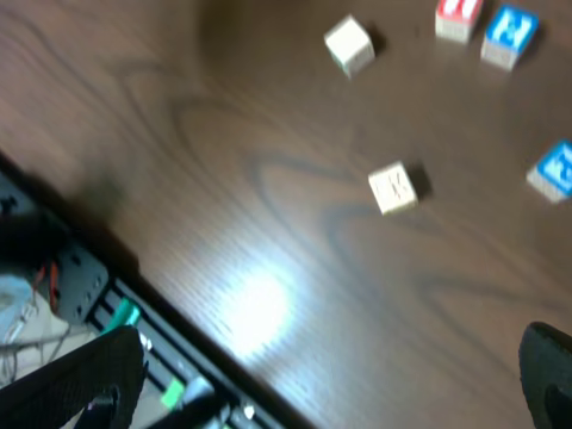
the white block located at 348,41 separation from fingertips - 29.7 centimeters
